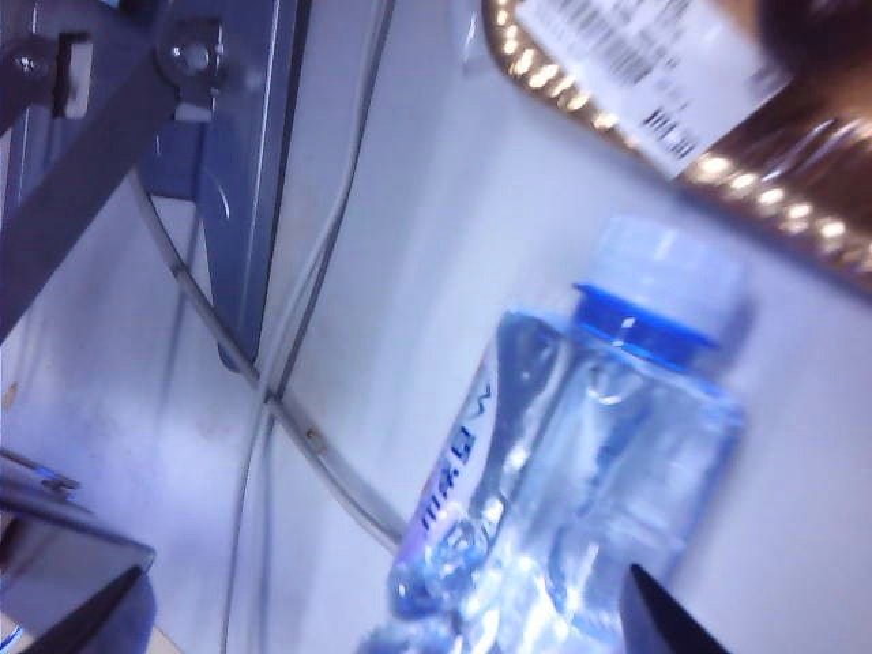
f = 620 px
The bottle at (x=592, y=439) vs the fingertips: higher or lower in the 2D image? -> The bottle at (x=592, y=439) is higher in the 2D image.
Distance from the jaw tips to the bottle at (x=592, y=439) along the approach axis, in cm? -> 4.7 cm more.
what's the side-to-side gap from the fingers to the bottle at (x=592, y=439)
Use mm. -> 42 mm right to line up with the bottle at (x=592, y=439).
